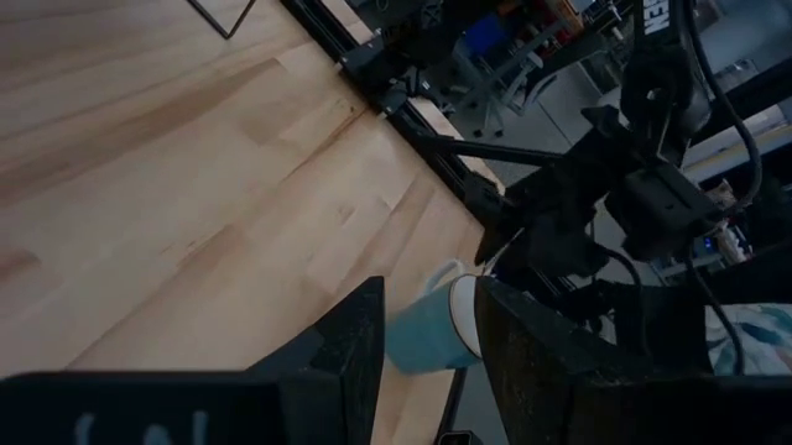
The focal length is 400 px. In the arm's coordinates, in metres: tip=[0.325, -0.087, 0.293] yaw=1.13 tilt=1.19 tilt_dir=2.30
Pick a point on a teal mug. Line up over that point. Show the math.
Teal mug: pixel (430, 331)
Spot straight below the gripper: below the picture
Offset right in the picture ≈ 0.224 m
Offset up in the picture ≈ 0.125 m
Picture right, in the arm's axes = (cos(yaw), sin(yaw)) = (cos(1.13), sin(1.13)) = (0.427, 0.904)
Picture up, in the arm's axes = (-sin(yaw), cos(yaw)) = (-0.904, 0.427)
Move = offset right × picture right + offset up × picture up = 0.224 × (0.427, 0.904) + 0.125 × (-0.904, 0.427) = (-0.017, 0.256) m
Goal = tip + move = (0.325, -0.087) + (-0.017, 0.256) = (0.308, 0.169) m
Distance to move = √((-0.017)² + 0.256²) = 0.257 m
Already lined up (within 0.02 m)? 0.257 ≥ 0.02, so no
